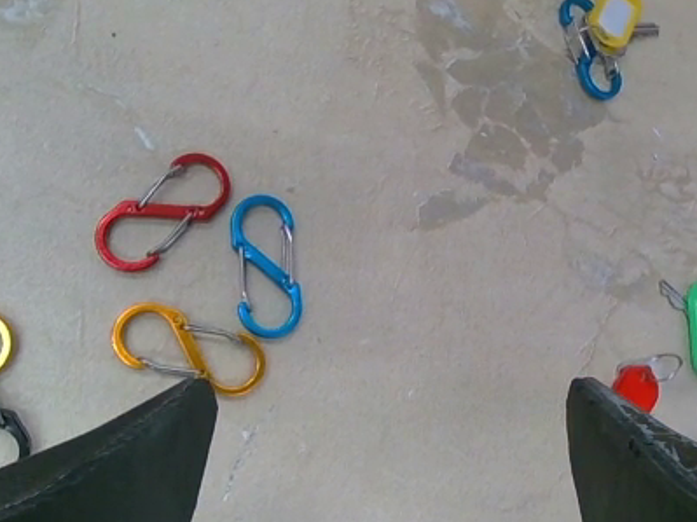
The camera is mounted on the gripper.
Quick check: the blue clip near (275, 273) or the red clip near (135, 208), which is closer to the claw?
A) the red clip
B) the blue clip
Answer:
B
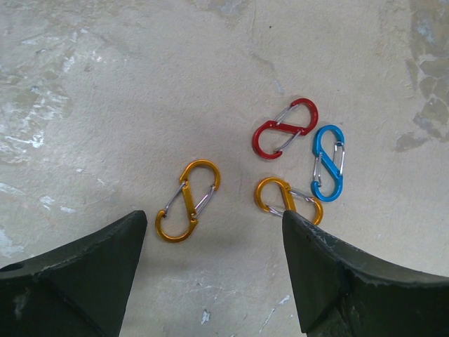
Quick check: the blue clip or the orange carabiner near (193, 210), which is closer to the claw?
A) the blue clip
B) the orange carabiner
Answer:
B
